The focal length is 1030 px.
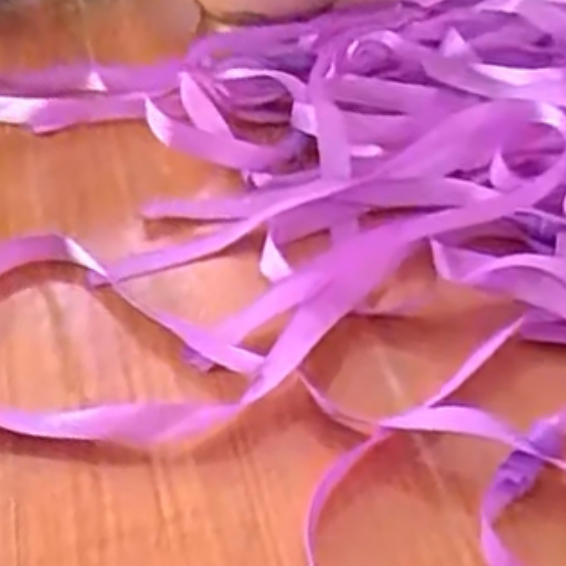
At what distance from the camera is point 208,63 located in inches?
15.49

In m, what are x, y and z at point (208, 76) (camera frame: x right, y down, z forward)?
(-0.029, -0.080, 0.394)

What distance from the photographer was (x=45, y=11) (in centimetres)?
48.4

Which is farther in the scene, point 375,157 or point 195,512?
point 375,157

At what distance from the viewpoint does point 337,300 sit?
0.992ft

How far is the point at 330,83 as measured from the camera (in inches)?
14.88

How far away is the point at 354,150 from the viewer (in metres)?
0.359

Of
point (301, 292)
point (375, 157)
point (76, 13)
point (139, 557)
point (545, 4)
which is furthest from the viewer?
point (76, 13)

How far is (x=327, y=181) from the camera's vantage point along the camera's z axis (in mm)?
345

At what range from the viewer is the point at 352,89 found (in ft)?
1.223

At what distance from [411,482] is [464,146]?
12.7cm

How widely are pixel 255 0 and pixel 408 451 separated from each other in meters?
0.226

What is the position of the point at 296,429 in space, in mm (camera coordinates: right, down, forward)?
(3, 39, 281)

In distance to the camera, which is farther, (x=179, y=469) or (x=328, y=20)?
(x=328, y=20)

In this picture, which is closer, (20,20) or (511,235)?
(511,235)

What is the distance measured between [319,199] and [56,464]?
0.400 feet

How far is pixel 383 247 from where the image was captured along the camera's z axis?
1.047 feet

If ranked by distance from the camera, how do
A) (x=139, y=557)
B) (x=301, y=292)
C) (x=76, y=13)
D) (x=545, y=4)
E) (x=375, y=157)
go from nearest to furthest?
1. (x=139, y=557)
2. (x=301, y=292)
3. (x=375, y=157)
4. (x=545, y=4)
5. (x=76, y=13)

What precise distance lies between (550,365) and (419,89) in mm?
119

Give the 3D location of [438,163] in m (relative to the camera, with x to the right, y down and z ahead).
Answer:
(0.052, -0.040, 0.348)

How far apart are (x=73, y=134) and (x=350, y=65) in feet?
0.361

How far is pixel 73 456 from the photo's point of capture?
27.8 centimetres
